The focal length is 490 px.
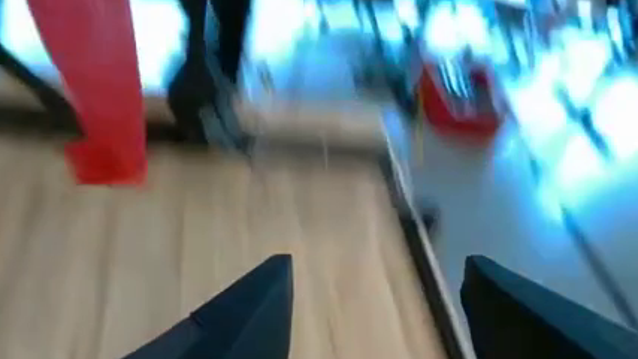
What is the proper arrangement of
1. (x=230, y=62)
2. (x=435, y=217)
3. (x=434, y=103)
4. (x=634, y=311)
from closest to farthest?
(x=435, y=217) < (x=230, y=62) < (x=634, y=311) < (x=434, y=103)

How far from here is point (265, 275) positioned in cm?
9.1

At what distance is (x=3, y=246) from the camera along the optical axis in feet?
2.070

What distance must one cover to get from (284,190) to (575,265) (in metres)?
1.850

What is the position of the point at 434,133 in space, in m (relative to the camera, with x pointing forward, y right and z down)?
(2.688, 0.646, -0.254)

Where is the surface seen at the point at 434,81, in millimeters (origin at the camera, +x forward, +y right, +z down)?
(2747, 659, -559)

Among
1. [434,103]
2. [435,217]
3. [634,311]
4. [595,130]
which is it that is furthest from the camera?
[595,130]

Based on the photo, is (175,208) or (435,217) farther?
(435,217)

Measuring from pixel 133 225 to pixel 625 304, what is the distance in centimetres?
214.7

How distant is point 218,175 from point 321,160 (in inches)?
7.94

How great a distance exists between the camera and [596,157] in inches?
116.76

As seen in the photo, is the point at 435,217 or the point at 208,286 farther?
the point at 435,217

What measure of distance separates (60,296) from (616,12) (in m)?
2.890

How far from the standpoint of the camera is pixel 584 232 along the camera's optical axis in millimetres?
2354

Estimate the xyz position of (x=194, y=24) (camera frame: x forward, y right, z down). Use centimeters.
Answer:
(70.8, -17.9, -22.4)

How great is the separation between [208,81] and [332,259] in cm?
34.4

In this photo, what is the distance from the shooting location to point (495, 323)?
0.281 ft

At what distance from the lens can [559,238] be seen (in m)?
2.266

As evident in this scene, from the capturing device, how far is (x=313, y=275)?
717mm

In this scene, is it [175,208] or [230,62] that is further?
[230,62]

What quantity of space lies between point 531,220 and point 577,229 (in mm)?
266

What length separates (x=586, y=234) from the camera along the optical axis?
2344mm

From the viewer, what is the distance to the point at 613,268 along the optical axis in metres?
2.197
